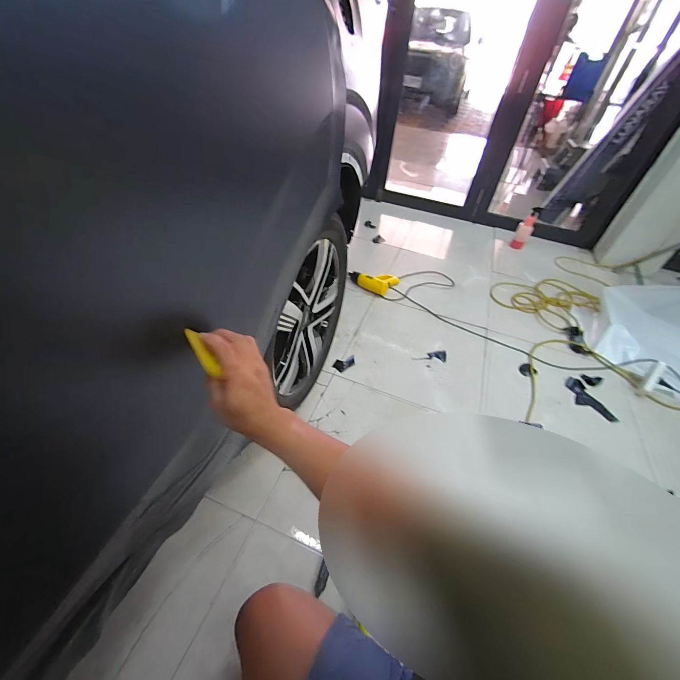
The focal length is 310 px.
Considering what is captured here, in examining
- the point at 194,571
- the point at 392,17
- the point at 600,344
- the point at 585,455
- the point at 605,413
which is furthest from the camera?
the point at 392,17

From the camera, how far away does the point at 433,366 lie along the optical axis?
1.419m

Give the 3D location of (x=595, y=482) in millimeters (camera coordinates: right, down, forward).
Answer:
(919, 513, 1126)

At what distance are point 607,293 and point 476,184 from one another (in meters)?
1.150

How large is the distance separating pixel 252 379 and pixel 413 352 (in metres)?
1.167

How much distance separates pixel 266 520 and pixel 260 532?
6.3 cm

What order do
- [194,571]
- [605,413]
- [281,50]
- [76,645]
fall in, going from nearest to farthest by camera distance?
[281,50] < [76,645] < [194,571] < [605,413]

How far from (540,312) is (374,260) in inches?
42.56

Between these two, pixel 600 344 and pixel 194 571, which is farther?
pixel 600 344

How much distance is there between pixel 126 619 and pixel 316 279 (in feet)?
3.279

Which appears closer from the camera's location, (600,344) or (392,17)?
(600,344)

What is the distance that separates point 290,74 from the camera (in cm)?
41.8

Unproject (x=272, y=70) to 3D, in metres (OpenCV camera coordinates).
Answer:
(-0.087, -0.350, 0.407)

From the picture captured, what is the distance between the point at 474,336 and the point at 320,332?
820 millimetres

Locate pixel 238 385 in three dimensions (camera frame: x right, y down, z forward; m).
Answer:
(-0.121, 0.054, 0.372)

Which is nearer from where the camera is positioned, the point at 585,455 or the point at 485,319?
the point at 585,455

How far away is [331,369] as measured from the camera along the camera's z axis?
4.402 ft

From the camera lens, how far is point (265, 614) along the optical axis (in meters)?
0.521

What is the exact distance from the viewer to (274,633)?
0.508 metres

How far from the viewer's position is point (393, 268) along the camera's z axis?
6.950 feet

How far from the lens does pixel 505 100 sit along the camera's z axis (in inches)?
73.97

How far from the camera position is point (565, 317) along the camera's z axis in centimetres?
164.0

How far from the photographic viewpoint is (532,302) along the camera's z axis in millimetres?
1737
